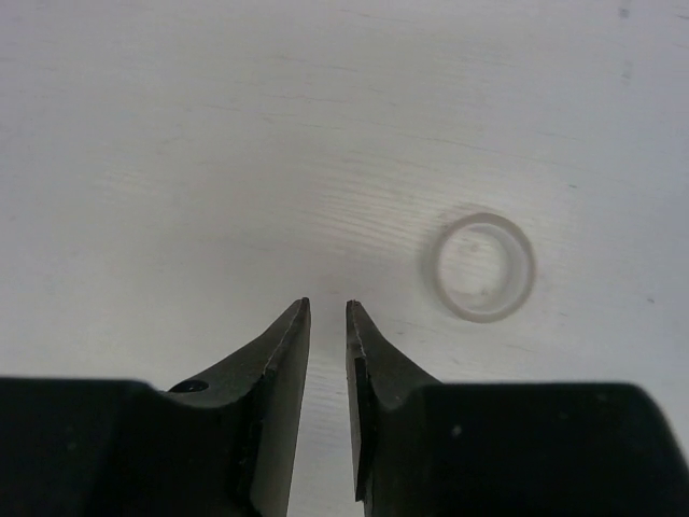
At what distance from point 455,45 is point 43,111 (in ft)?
0.743

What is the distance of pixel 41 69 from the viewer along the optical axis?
0.759 feet

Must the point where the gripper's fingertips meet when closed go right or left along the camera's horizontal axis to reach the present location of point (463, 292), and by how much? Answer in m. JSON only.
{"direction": "right", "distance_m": 0.067}

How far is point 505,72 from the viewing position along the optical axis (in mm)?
212

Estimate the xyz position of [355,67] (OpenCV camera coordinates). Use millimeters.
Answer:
(6, -103, 218)

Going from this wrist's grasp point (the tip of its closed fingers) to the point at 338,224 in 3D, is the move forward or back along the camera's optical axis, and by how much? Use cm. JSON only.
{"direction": "forward", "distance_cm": 7.0}

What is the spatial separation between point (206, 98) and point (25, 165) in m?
0.110

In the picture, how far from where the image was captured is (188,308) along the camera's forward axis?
0.743ft

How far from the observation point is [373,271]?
0.218m

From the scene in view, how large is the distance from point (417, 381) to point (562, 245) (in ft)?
0.542

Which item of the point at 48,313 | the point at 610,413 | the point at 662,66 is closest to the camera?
the point at 610,413

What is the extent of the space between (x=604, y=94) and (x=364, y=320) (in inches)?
7.18

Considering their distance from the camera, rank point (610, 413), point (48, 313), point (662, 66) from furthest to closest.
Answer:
point (48, 313), point (662, 66), point (610, 413)

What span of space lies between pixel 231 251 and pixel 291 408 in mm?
141

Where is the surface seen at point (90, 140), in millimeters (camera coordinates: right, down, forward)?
(-140, -69, 230)

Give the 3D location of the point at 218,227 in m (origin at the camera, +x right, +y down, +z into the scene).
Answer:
(-0.068, -0.020, 0.225)

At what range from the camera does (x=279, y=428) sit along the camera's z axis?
0.261 feet

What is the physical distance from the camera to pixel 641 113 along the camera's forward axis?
207 mm

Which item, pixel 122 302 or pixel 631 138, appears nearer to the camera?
pixel 631 138

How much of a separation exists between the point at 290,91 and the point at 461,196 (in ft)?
0.344

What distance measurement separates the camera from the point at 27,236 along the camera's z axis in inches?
9.18

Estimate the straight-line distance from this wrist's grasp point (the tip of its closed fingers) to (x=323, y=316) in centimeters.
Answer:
7.2

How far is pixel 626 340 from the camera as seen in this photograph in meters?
0.209

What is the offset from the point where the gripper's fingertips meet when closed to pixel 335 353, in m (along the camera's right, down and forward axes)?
(0.001, 0.030, 0.071)

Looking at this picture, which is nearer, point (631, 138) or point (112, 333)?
point (631, 138)

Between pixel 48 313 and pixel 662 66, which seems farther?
pixel 48 313

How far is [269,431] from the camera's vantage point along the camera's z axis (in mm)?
69
